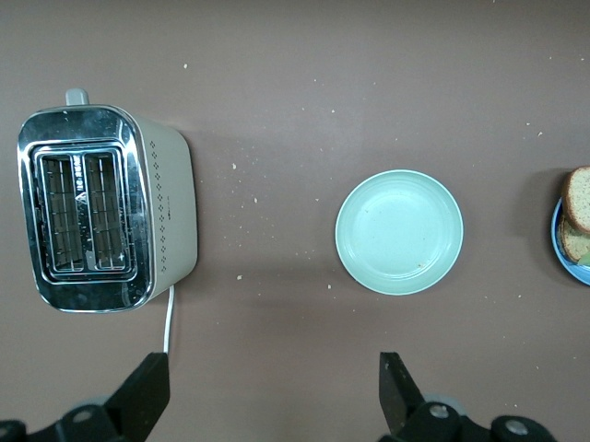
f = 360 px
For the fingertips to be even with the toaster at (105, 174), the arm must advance 30 cm.
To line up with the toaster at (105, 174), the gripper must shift left.
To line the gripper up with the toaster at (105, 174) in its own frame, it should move 24 cm left and 10 cm up.
